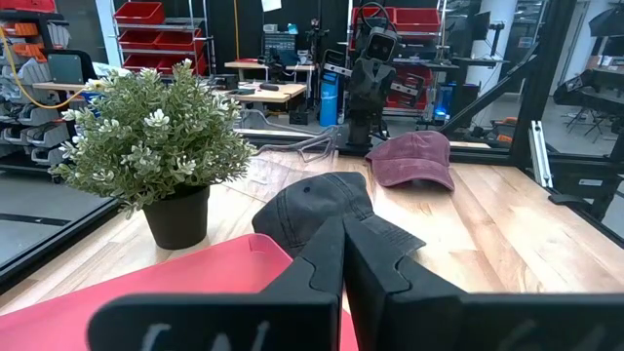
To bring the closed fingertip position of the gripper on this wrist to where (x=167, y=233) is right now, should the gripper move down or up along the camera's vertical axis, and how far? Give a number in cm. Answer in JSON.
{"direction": "down", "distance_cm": 4.9}

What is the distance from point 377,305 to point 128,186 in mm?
319

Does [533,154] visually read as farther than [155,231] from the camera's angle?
Yes

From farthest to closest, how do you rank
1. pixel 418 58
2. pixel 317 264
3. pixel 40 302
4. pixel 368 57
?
pixel 418 58 > pixel 368 57 > pixel 40 302 > pixel 317 264

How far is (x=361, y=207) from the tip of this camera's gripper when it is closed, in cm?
30.6

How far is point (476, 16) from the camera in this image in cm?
423.6

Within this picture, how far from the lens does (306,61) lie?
5.18m

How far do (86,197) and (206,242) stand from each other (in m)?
2.61

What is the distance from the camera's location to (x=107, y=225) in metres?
0.45

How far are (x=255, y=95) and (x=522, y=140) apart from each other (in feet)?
5.62

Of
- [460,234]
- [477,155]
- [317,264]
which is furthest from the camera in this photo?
[477,155]

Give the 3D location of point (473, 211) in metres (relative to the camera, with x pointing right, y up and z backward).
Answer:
(0.266, -0.055, -0.527)

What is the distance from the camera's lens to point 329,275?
6.6 cm

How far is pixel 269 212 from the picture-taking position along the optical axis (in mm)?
402

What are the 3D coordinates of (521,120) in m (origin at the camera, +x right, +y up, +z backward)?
(0.461, 0.130, -0.699)

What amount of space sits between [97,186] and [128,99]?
9.2cm

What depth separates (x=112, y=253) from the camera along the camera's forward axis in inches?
15.40

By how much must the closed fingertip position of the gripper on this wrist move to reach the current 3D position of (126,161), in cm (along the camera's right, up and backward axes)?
(-19.5, 3.6, -19.8)

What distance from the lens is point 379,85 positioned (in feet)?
1.90

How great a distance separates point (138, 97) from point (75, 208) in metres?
2.54

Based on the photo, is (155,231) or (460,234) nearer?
(155,231)

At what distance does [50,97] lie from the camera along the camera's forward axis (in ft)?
7.94

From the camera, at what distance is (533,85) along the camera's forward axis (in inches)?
26.12

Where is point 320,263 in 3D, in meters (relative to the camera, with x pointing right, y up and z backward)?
(0.001, -0.019, -0.071)

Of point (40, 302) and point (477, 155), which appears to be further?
point (477, 155)

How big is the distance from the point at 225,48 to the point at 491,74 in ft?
13.65

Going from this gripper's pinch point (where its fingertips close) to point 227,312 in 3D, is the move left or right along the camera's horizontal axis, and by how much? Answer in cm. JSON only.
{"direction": "left", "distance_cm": 2.0}
